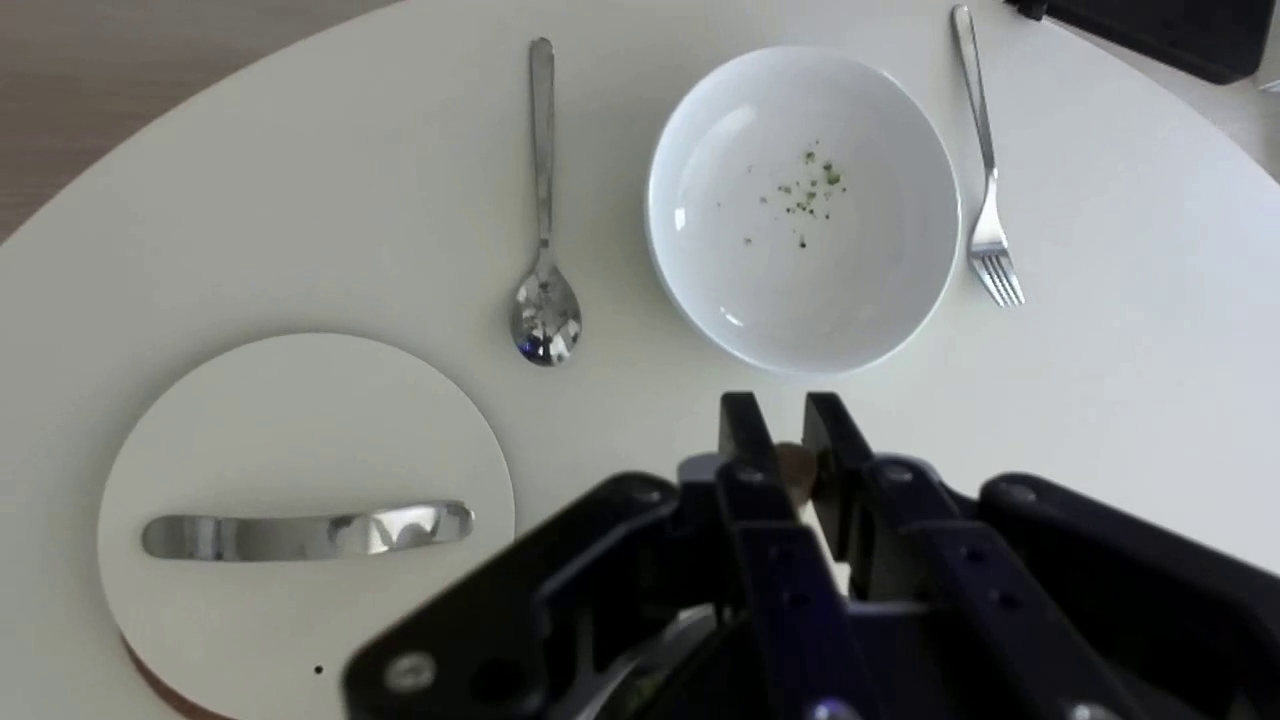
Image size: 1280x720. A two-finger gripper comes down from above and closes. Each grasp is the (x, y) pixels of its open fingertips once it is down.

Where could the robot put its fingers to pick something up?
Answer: [[485, 321], [603, 329]]

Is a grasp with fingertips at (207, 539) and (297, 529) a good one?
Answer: No

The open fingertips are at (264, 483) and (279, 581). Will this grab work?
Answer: Yes

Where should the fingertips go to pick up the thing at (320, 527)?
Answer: [[295, 573], [296, 490]]

